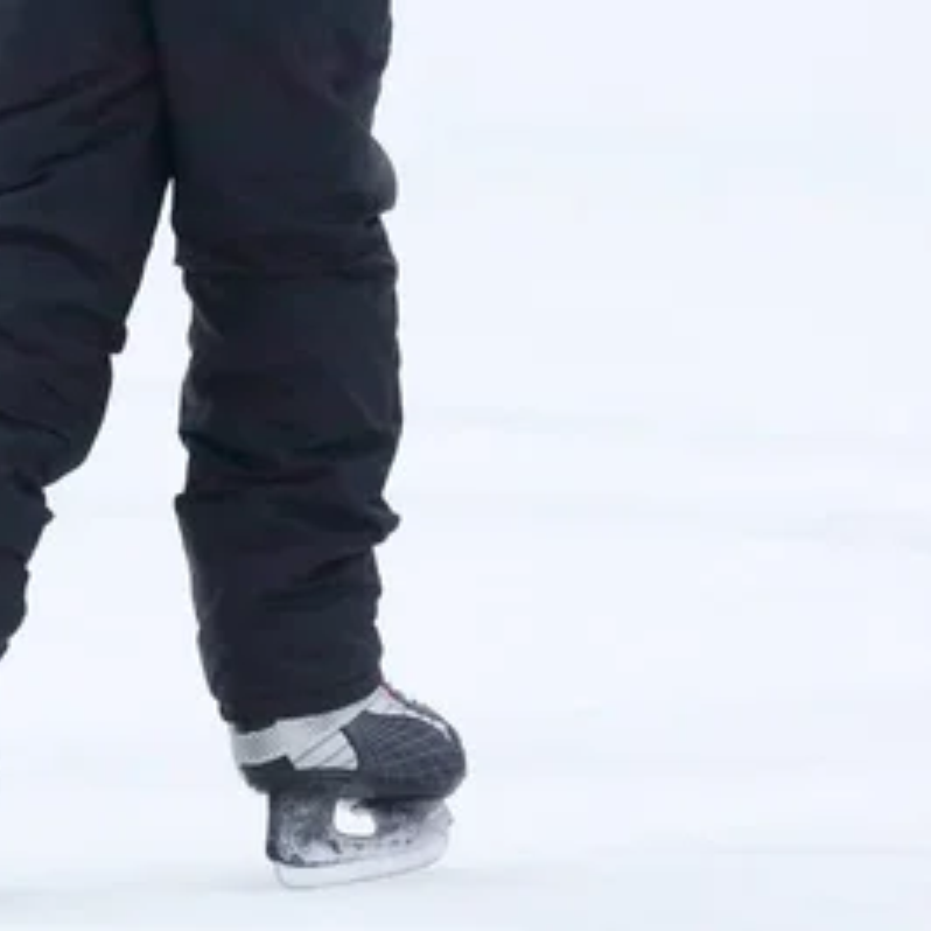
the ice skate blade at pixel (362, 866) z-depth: 413 centimeters.
